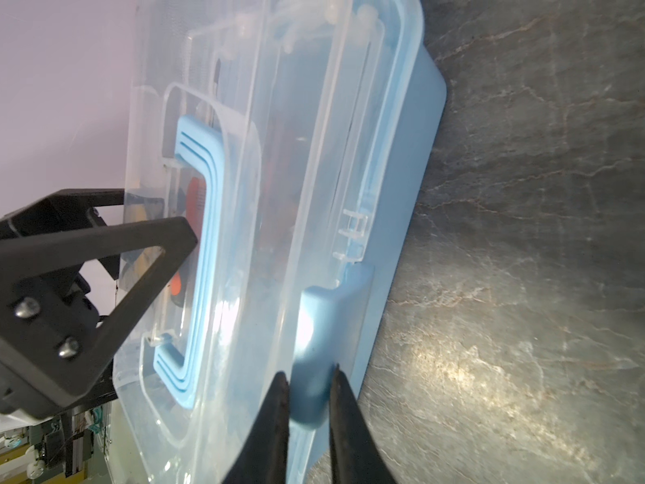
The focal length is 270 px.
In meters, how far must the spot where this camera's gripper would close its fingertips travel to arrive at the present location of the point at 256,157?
0.080

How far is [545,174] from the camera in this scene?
14.1 cm

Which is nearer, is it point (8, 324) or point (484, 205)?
point (8, 324)

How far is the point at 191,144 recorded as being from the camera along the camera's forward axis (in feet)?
0.363

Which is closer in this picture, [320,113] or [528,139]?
[320,113]

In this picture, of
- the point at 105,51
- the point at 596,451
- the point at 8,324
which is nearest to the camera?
the point at 8,324

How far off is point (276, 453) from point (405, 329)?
5.38 inches

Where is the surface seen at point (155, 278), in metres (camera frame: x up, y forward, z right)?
(-0.016, 0.122, -0.078)

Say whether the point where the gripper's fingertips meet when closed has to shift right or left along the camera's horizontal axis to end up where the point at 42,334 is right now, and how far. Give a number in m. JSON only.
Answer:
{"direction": "left", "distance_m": 0.097}

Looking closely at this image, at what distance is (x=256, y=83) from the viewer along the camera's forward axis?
0.307 ft

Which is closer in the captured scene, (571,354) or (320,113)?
(320,113)

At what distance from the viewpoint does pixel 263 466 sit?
0.208ft

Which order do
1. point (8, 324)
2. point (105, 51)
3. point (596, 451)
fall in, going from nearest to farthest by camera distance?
1. point (8, 324)
2. point (596, 451)
3. point (105, 51)

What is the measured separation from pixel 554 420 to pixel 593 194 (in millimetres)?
104

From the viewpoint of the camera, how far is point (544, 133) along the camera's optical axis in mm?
140

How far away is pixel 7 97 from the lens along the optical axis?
1.340ft

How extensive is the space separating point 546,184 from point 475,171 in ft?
0.104

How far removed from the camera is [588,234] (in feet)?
0.437

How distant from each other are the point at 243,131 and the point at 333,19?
4.5 centimetres

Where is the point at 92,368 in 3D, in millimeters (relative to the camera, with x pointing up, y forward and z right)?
(-48, 105, -93)

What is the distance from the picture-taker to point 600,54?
12.8 cm

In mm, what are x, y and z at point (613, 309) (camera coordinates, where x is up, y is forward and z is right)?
(-28, 130, 128)

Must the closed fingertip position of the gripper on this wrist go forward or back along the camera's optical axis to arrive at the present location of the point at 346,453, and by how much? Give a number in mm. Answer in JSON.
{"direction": "back", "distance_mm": 29}

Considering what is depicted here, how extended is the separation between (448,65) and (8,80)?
0.655m

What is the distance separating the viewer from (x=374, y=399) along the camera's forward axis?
20.4 cm

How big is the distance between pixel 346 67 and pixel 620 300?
15.0 centimetres

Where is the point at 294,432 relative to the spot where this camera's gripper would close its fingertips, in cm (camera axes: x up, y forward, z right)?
(-1.7, 0.6, -0.5)
